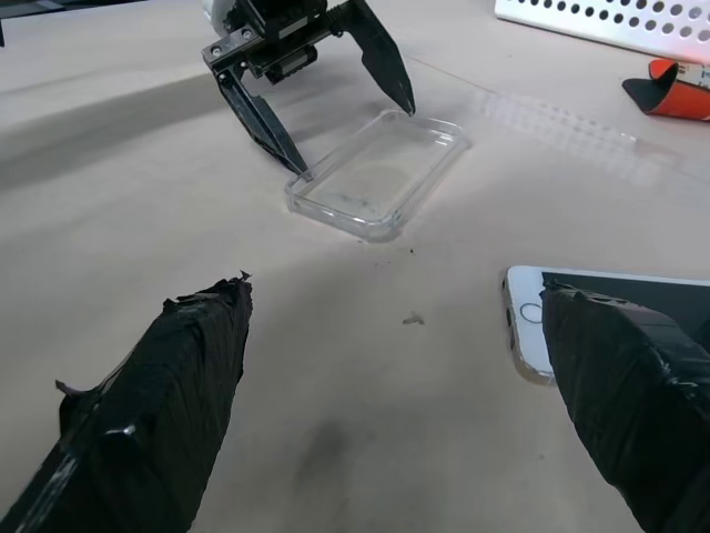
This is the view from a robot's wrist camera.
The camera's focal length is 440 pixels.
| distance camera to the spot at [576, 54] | 387 millimetres |
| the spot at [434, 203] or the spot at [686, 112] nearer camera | the spot at [434, 203] |
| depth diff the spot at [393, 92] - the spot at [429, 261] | 70 millimetres |
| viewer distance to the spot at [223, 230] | 205 millimetres |
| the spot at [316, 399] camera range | 141 millimetres |
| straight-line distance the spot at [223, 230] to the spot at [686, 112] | 308 millimetres |
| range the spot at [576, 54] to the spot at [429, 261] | 317 millimetres |
